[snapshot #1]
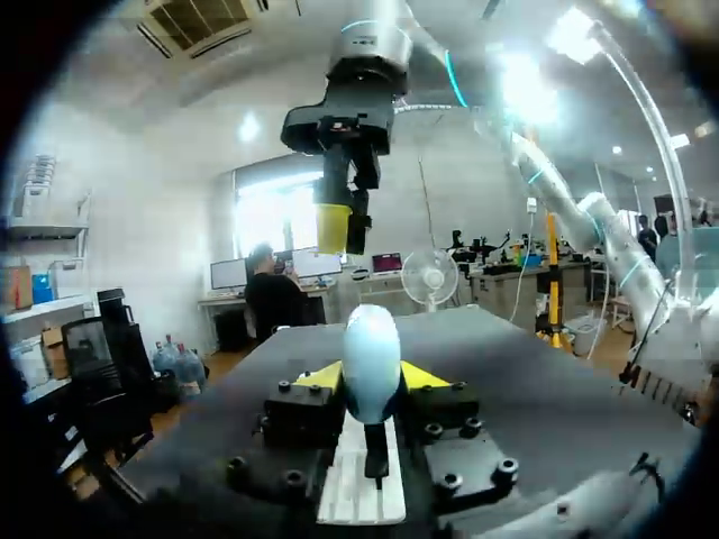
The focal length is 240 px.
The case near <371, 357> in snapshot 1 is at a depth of 0.3 ft.
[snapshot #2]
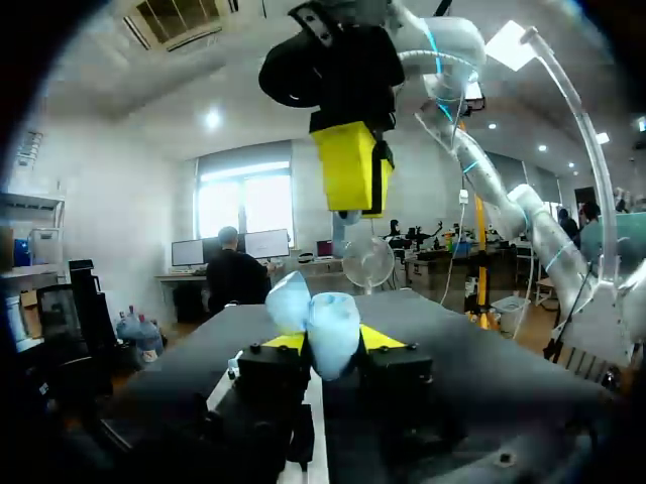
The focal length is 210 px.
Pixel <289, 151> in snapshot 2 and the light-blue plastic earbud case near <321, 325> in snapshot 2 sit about 10.1 ft from each other.
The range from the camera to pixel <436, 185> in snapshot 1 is 9.1 ft.
